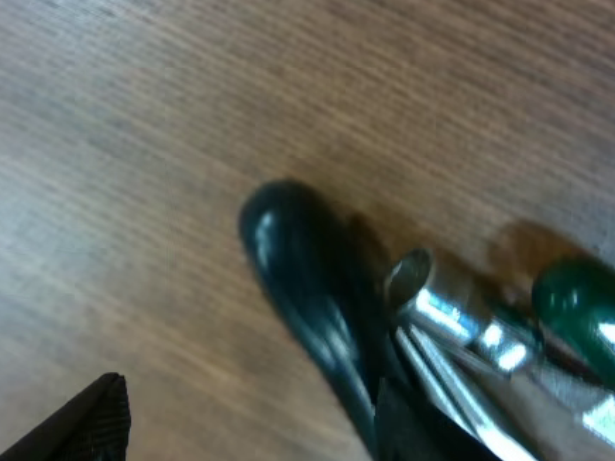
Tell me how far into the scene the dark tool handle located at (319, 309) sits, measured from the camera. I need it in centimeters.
About 10.6 centimeters
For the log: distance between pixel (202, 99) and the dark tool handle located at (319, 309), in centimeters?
About 5.5 centimeters
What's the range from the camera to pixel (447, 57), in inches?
About 3.9 inches
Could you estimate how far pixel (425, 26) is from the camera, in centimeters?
About 9.6 centimeters
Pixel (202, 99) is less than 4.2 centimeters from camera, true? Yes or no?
No
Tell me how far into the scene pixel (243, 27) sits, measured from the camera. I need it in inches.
About 3.9 inches
